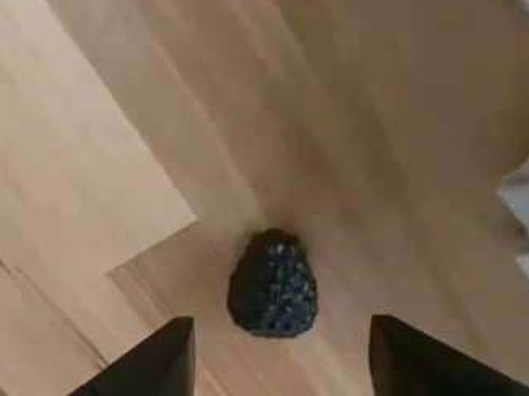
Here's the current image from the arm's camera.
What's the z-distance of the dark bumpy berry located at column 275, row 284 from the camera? About 0.130 metres.
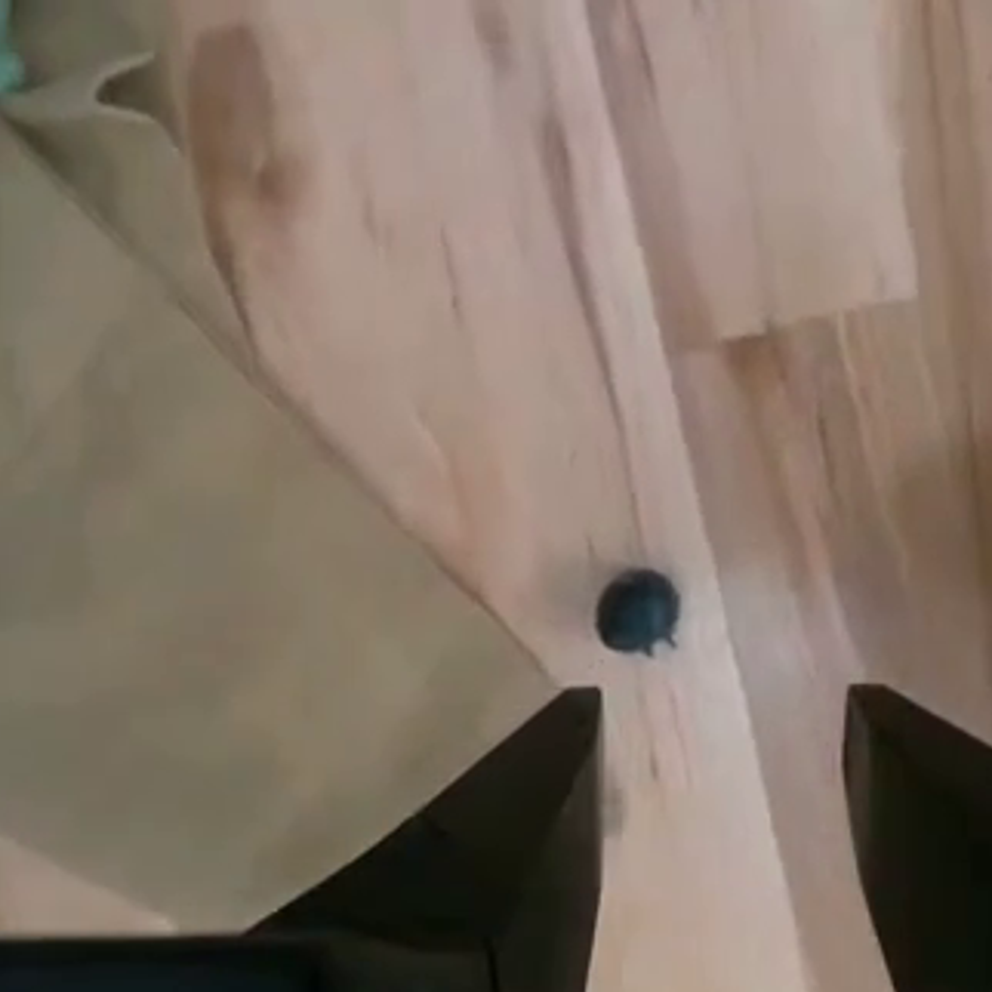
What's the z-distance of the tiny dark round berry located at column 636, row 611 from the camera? About 0.174 metres.
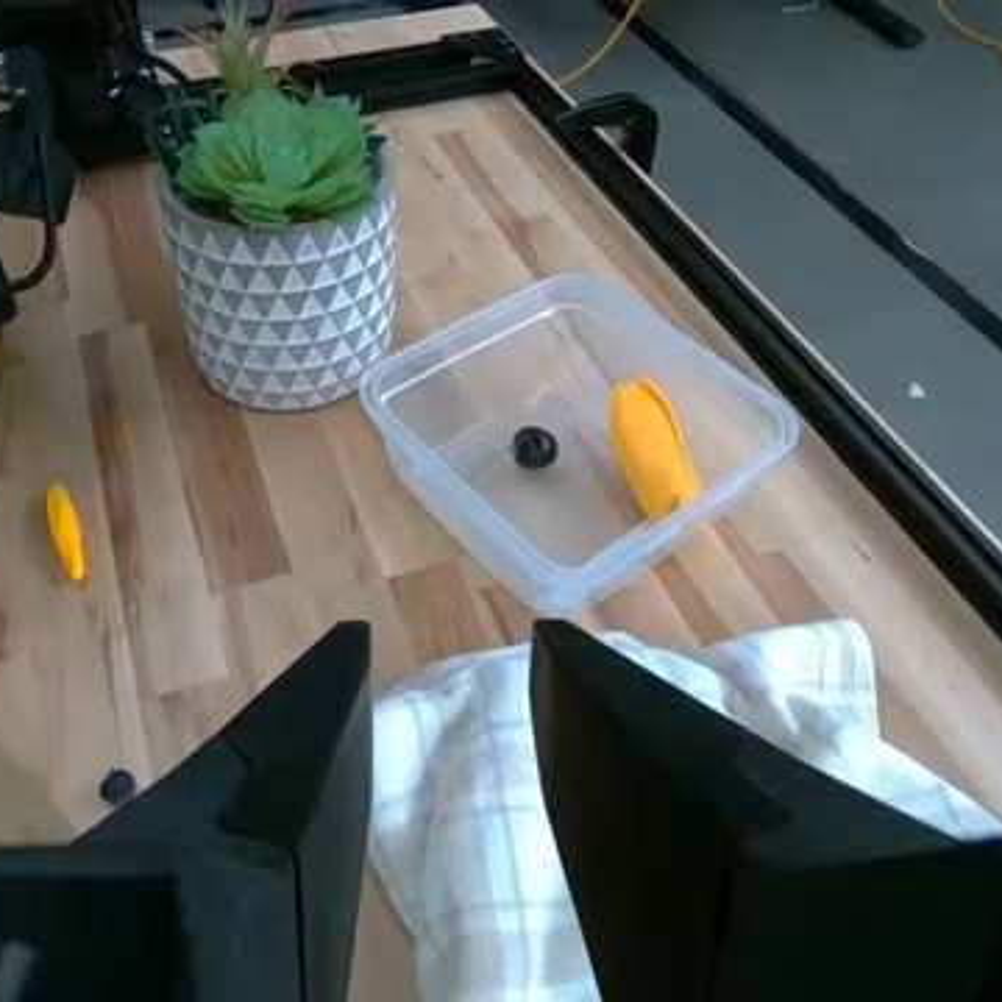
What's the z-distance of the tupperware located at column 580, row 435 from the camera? About 0.527 metres.
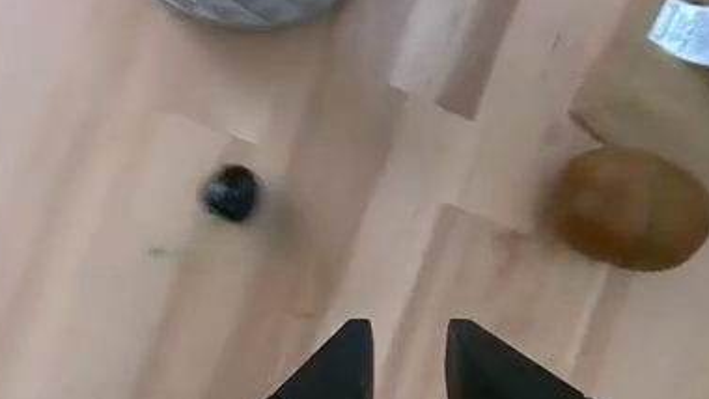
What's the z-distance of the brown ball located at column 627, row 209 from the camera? About 0.253 metres.
